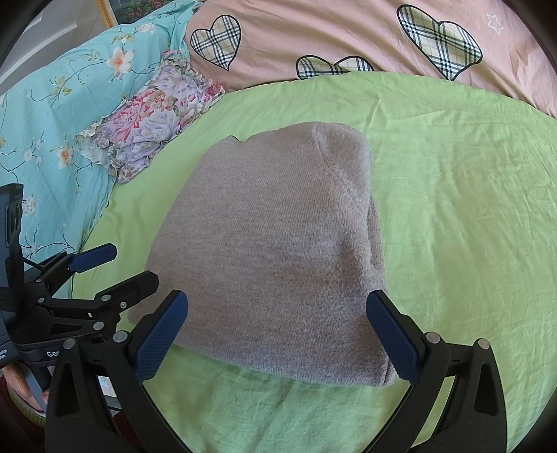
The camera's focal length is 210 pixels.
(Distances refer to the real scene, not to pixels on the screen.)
| straight-line distance the spot at pixel 439,151 to the spot at pixel 269,149 | 254mm. |
| farther from viewpoint the spot at pixel 210,314 vs the spot at pixel 439,151 | The spot at pixel 439,151. |
| camera range to the spot at pixel 269,149 | 260mm. |
| estimated depth of the spot at pixel 319,171 | 188mm. |
| the spot at pixel 266,147 distance from viewpoint | 267mm. |
| the spot at pixel 429,290 z-depth | 144mm. |
